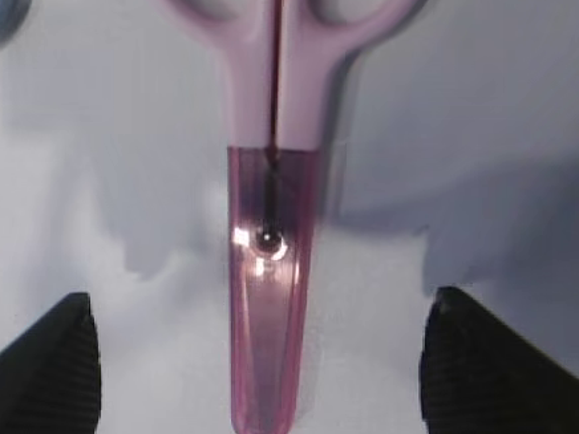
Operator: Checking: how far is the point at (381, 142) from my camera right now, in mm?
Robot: Its depth is about 130 millimetres.
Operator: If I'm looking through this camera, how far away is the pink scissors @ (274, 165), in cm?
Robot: It's roughly 13.0 centimetres from the lens.
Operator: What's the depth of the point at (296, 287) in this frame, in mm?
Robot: It's roughly 139 millimetres from the lens.
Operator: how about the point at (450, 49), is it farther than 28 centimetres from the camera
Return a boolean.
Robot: False
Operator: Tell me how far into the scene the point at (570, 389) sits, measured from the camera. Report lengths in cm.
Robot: Depth: 8.7 centimetres.
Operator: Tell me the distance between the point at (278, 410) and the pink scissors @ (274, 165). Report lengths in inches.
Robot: That's roughly 2.2 inches.
